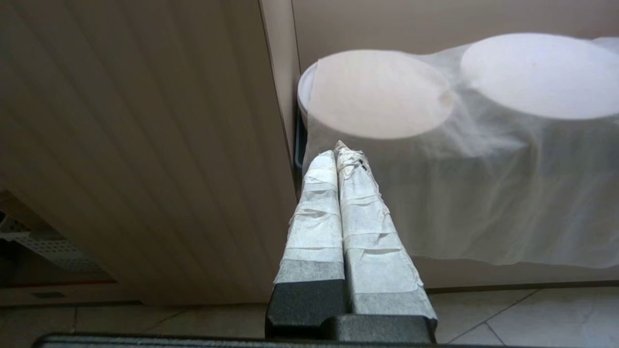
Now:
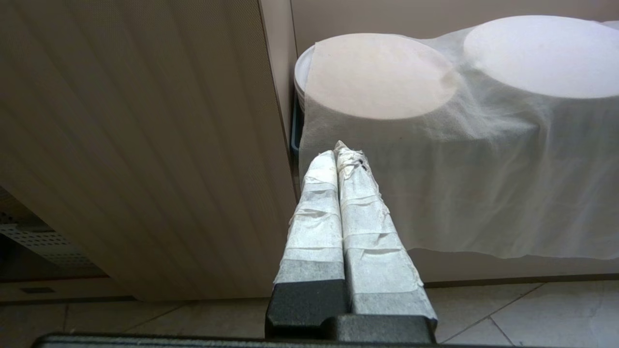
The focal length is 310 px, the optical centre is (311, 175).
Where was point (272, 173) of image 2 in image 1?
[277, 189]
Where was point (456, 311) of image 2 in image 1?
[454, 317]
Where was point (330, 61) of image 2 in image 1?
[332, 79]
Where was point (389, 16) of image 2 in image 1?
[389, 31]
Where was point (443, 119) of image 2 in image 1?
[439, 138]
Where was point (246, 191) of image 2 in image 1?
[252, 204]
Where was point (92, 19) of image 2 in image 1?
[113, 53]
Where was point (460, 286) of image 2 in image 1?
[458, 292]
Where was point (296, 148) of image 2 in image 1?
[299, 165]
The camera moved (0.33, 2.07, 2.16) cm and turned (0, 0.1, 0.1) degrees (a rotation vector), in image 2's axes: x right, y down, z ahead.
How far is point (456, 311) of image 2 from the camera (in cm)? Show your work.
Same point in image 1: (454, 317)
Lens distortion: small
With the camera's turn undone = (454, 317) rotated by (0, -0.1, -0.1) degrees = (454, 317)
Disparity in y = 317 − 311 = 6 px, too small to triangulate
Estimated depth ≈ 64.2 cm
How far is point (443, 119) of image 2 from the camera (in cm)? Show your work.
Same point in image 1: (439, 138)
Lens distortion: small
With the camera's turn undone = (439, 138) rotated by (0, -0.1, -0.1) degrees = (438, 138)
Disparity in y = 138 − 119 = 19 px
Pixels from centre = 138 − 175 = -37 px
Depth = (focal length × move down − pixels from centre × move ahead) ÷ disparity = (310 × 2.07 − (-37) × 2.16) ÷ 19 = (641.7 − (-79.92)) ÷ 19 = 721.62 ÷ 19 = 38.0 cm
